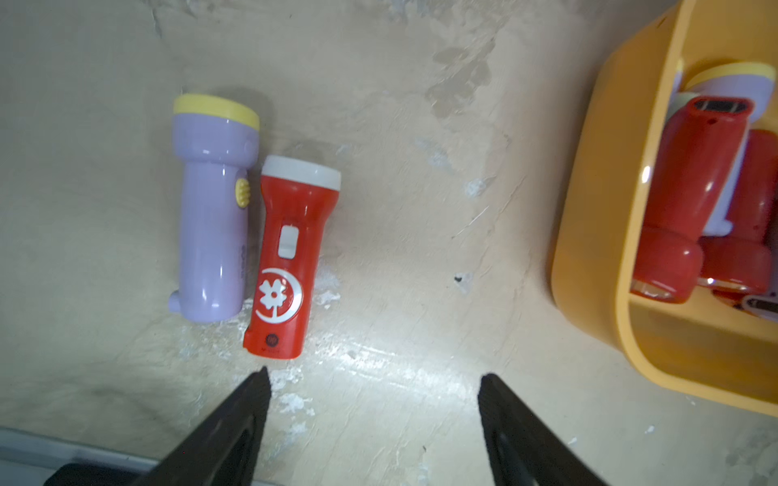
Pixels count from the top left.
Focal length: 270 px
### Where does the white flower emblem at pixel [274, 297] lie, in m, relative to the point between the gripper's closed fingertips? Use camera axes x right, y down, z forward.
(-0.062, -0.016, 0.066)

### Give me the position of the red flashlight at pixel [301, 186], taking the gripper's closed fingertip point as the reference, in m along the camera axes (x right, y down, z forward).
(-0.043, -0.076, 0.056)

